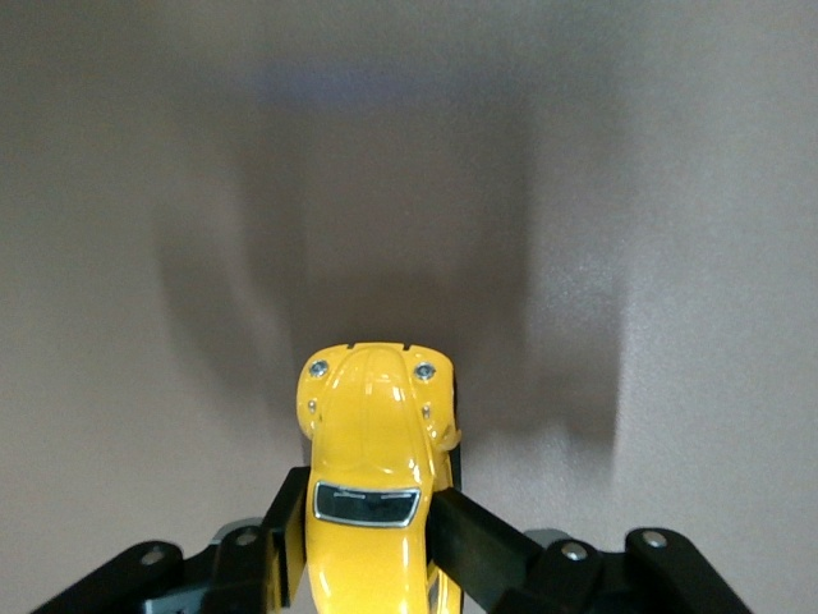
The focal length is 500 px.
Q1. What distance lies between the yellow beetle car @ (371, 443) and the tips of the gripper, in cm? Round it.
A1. About 4 cm

